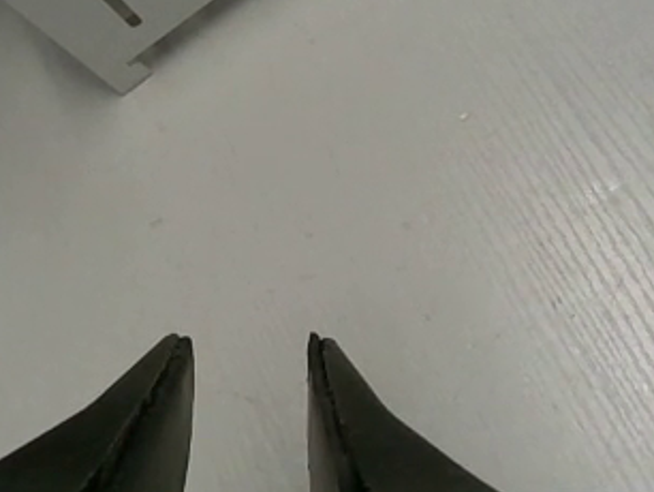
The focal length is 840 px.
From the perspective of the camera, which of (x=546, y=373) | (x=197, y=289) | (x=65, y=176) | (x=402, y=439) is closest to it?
(x=402, y=439)

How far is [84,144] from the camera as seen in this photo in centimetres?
42.5

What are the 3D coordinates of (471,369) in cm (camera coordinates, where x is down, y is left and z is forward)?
(5.0, -5.8, 34.4)

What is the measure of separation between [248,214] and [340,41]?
9.2 centimetres

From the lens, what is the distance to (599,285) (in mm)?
337

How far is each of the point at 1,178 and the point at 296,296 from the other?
0.180m

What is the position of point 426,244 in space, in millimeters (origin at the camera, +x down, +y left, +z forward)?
(0, -42, 361)

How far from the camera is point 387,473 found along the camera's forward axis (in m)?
0.087

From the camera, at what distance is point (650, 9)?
0.358 metres

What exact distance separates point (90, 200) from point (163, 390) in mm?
319

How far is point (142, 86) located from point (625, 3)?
0.752 ft

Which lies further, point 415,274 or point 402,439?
point 415,274

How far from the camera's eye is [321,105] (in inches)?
15.40

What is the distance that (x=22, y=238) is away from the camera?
0.422m

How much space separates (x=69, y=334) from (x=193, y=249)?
7.5 cm

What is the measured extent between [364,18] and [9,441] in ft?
0.867

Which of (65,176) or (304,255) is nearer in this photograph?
(304,255)

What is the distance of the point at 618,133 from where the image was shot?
1.146 ft

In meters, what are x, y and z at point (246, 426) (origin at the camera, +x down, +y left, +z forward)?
(0.079, 0.035, 0.364)

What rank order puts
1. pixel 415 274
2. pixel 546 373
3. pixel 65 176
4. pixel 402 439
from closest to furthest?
pixel 402 439 → pixel 546 373 → pixel 415 274 → pixel 65 176

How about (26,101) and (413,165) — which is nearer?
(413,165)

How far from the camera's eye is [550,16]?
1.213ft

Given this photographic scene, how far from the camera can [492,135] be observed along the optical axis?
0.364m
